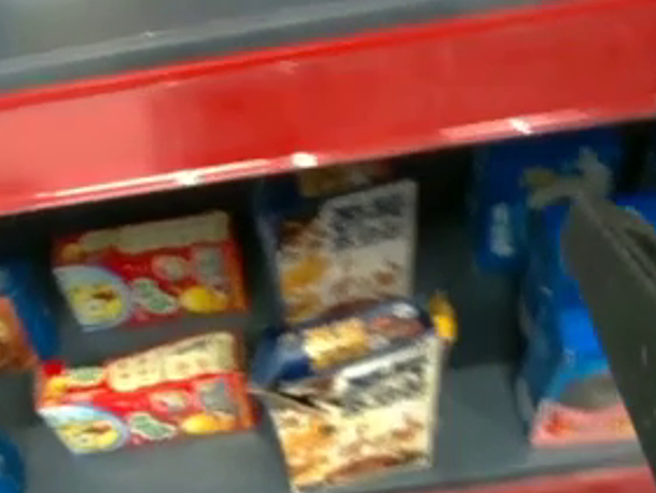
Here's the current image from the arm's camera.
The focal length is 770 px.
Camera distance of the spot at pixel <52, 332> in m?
0.616 metres.
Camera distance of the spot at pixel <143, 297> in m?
0.609 metres.
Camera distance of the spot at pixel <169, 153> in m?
0.242 metres.
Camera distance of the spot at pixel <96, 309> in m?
0.612 metres.
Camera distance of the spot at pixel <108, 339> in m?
0.623 metres.
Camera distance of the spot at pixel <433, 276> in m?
0.652 metres.
